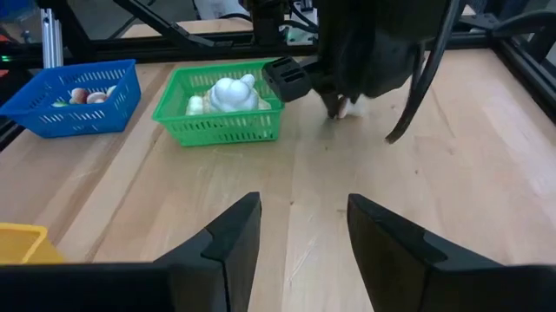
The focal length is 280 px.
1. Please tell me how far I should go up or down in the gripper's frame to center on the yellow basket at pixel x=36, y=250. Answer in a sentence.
The end-effector-frame vertical offset from the gripper line to the yellow basket at pixel x=36, y=250 comes out to 3.5 inches down.
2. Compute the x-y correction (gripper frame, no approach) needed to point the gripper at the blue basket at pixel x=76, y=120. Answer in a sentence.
Aligning the claw with the blue basket at pixel x=76, y=120 in the gripper's frame takes 11.3 inches left and 1.2 inches down.
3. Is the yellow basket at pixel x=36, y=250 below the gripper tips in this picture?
Yes.
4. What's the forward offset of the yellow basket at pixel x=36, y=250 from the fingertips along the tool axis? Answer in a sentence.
In the pointing direction, the distance still to close between the jaws and the yellow basket at pixel x=36, y=250 is 3.3 inches.
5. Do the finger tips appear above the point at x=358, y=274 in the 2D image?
Yes.
